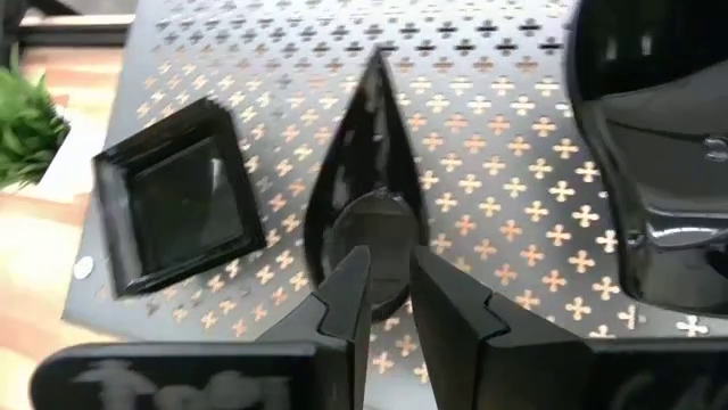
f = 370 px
In the wrist-mounted camera's picture, how far above or below the tool's aim does the larger glossy black dish at x=648, y=148 appear? Answer in a sentence.
For the arm to point straight at the larger glossy black dish at x=648, y=148, its up/down shift in the gripper's own frame is 3.0 centimeters up.
Alignment to the black teardrop plate at x=370, y=205, two components please: lateral and vertical. Answer in a sentence.
To point right at the black teardrop plate at x=370, y=205, I need to shift 0.8 centimeters left and 0.5 centimeters up.
What's the z-distance of the larger glossy black dish at x=648, y=148 from the camera? Answer in a sentence.
The depth of the larger glossy black dish at x=648, y=148 is 11.8 centimeters.
With a tolerance of 4 centimeters, is the gripper pointed at the square plate at x=181, y=211? True or false?
false
Estimate how much forward motion is left before the fingertips come level with the black teardrop plate at x=370, y=205. Answer in a sentence.
Along the tool axis, the black teardrop plate at x=370, y=205 sits beyond the tool tip by 3.5 centimeters.
